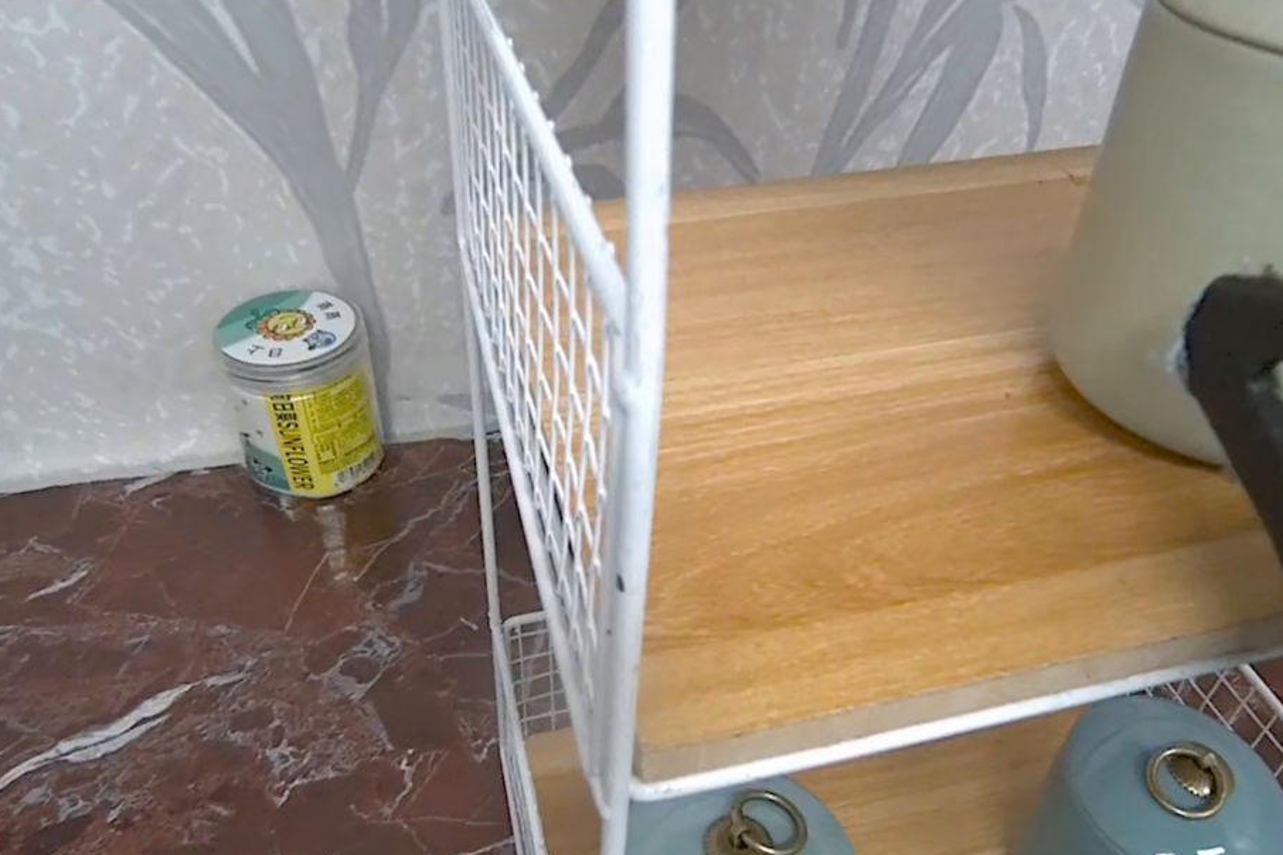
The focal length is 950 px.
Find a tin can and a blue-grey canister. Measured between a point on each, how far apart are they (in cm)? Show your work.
Tin can: pixel (293, 334), depth ≈ 52.9 cm
Blue-grey canister: pixel (1153, 847), depth ≈ 32.1 cm
Gap across the image ≈ 42.0 cm
Depth gap = 52.9 - 32.1 = 20.8 cm
Distance = √(gap across the image² + depth gap²) = √(42.0² + 20.8²) = 46.9 cm
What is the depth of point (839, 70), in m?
0.572
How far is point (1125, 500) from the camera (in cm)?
19.3
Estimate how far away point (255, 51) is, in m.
0.487
